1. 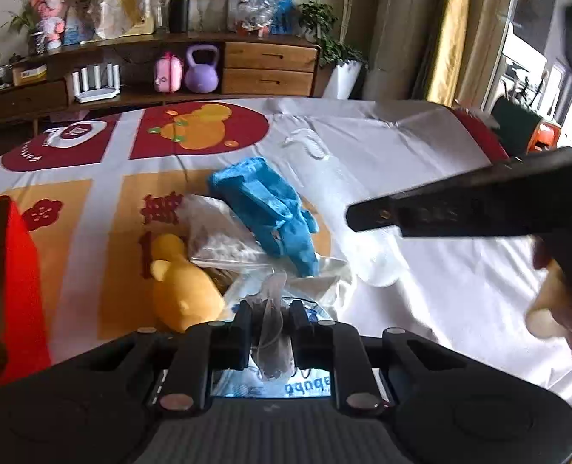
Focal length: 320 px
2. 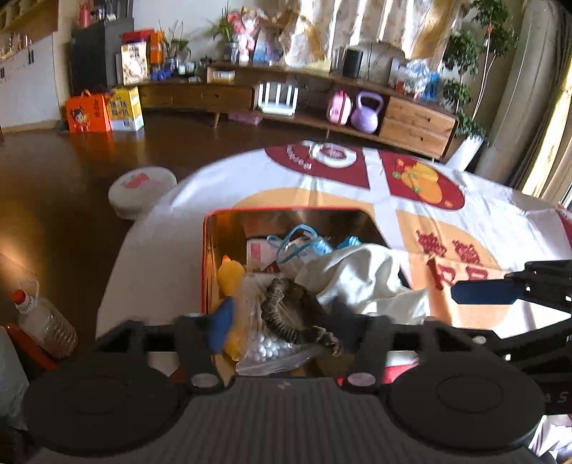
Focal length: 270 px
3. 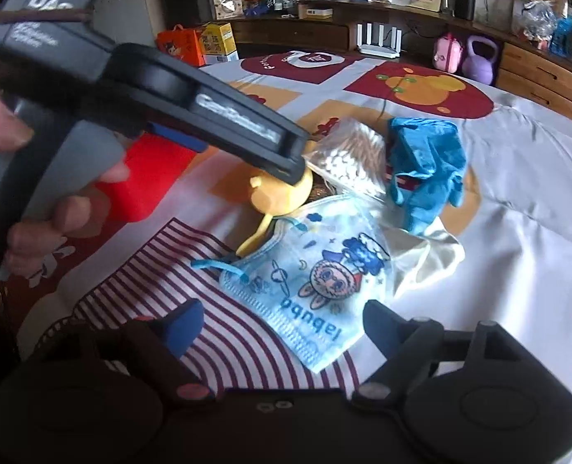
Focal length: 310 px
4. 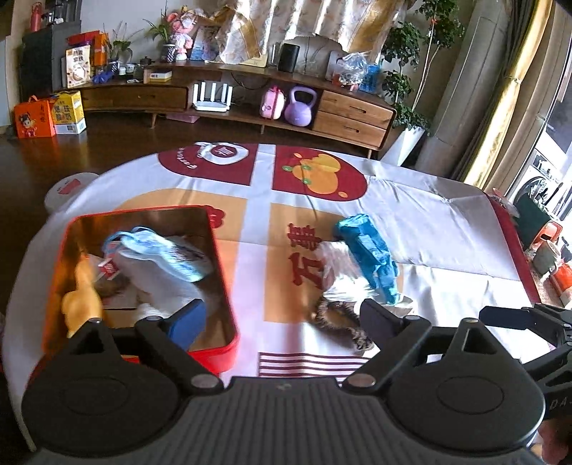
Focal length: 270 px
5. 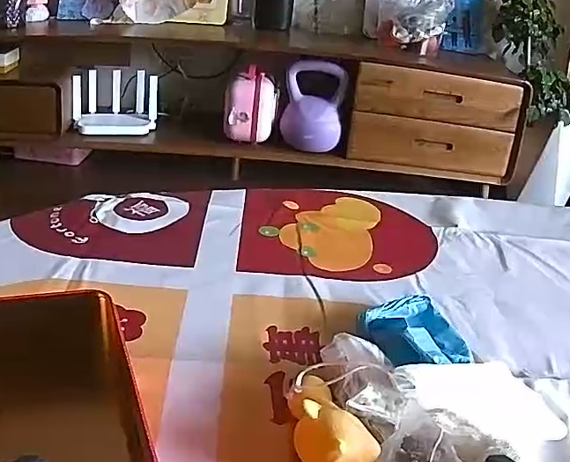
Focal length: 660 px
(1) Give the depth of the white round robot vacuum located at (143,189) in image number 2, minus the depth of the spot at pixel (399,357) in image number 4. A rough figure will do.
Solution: 800 mm.
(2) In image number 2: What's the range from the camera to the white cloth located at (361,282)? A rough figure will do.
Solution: 199 mm.
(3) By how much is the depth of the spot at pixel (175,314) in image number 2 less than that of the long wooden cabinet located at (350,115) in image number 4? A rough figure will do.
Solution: 1329 mm.
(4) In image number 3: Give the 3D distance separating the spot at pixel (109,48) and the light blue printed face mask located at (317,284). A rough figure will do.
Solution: 155 mm.
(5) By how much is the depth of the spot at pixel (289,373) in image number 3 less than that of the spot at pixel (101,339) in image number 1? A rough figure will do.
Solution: 37 mm.
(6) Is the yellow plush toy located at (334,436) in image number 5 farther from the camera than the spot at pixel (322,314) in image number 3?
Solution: Yes.
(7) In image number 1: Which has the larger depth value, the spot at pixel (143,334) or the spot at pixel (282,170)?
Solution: The spot at pixel (282,170).
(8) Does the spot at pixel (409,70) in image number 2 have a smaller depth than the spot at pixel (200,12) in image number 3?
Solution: Yes.
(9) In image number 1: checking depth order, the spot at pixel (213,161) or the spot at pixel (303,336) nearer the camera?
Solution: The spot at pixel (303,336).
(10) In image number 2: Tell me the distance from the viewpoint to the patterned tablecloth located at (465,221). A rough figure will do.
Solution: 437 mm.
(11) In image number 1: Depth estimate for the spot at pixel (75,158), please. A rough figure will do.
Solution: 361 mm.
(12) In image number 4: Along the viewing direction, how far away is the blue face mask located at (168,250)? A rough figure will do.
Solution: 251 mm.
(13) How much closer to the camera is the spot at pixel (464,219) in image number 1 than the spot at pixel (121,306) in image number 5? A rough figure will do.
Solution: 443 mm.
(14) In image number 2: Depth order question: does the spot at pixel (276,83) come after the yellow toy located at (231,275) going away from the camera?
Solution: Yes.
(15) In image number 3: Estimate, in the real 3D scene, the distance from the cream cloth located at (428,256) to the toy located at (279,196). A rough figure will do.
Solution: 105 mm.
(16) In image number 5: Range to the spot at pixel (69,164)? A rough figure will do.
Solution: 2072 mm.
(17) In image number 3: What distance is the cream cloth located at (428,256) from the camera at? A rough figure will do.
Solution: 184 mm.
